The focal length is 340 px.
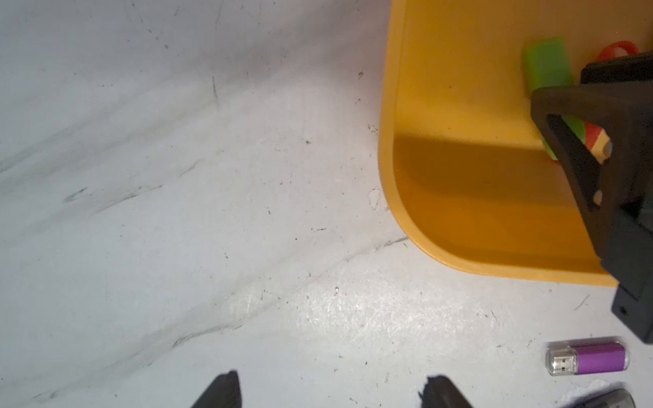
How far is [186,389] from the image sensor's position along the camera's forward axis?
0.24m

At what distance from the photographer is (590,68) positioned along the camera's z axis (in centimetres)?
16.4

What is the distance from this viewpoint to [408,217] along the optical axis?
0.459 feet

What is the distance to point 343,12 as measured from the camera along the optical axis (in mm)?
184

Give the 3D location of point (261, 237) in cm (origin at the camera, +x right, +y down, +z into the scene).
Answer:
(-4.0, 1.9, 21.5)

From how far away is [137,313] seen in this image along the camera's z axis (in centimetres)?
23.0

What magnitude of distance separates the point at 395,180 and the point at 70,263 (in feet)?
0.70

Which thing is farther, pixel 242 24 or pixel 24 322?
pixel 24 322

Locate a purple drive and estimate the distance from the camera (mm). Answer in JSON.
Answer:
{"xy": [593, 356], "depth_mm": 216}

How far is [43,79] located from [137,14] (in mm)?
66

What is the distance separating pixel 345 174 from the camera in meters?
0.20

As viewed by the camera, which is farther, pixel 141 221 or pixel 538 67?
pixel 141 221

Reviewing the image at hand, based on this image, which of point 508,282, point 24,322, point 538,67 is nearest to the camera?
point 538,67

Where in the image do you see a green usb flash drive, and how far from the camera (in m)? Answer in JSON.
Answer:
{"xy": [545, 62], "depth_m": 0.173}

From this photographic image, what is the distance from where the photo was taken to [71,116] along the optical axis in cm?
20.3

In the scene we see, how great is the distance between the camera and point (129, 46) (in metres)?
0.19

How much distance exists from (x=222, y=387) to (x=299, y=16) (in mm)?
170

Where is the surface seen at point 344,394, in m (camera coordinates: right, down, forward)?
(0.013, 0.123, 0.237)

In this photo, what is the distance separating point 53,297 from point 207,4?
20.0cm

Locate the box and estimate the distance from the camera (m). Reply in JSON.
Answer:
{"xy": [390, 137], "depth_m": 0.133}
